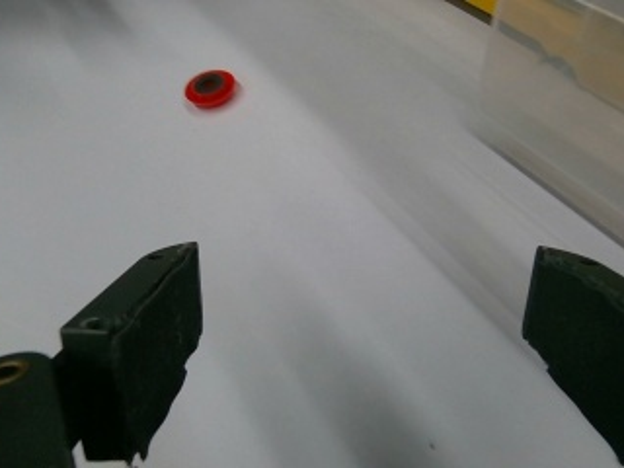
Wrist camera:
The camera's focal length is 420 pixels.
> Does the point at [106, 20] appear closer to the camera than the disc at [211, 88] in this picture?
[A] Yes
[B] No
B
